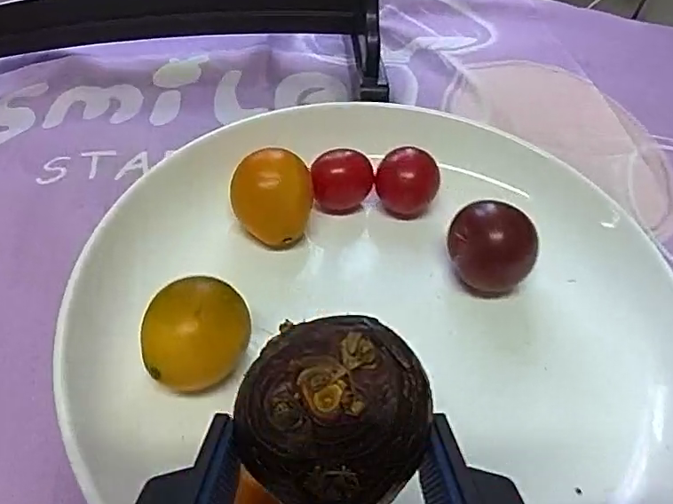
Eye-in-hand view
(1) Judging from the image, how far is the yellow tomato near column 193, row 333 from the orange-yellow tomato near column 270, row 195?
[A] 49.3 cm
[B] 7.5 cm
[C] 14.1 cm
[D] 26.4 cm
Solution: B
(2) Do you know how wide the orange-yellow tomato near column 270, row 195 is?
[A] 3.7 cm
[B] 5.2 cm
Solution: A
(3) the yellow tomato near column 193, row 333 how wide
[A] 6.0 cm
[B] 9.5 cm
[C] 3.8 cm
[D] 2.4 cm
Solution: C
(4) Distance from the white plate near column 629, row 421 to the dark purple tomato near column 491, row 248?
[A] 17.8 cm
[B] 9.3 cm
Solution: B
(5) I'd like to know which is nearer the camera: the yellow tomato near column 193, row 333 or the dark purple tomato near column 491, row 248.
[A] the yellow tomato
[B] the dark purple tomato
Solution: A
